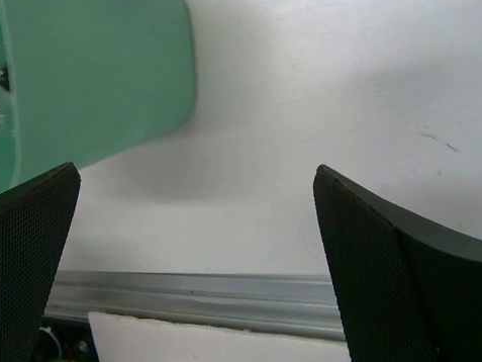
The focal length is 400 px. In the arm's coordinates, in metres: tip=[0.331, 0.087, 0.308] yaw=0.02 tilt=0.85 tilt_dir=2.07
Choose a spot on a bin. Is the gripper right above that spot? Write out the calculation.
Bin: at (95, 34)
Going straight down, the gripper lands at: (339, 103)
Offset right in the picture ≈ -0.155 m
Offset up in the picture ≈ 0.061 m
Picture right, in the arm's axes = (cos(yaw), sin(yaw)) = (cos(0.02), sin(0.02)) = (1.000, 0.020)
Picture up, in the arm's axes = (-sin(yaw), cos(yaw)) = (-0.020, 1.000)
Move = offset right · picture right + offset up · picture up = -0.155 · (1.000, 0.020) + 0.061 · (-0.020, 1.000) = (-0.156, 0.058) m
New position = tip + move = (0.331, 0.087) + (-0.156, 0.058) = (0.175, 0.145) m
Length of the move = √((-0.156)² + 0.058²) = 0.166 m
Lined up (within 0.02 m)? 0.166 ≥ 0.02, so no
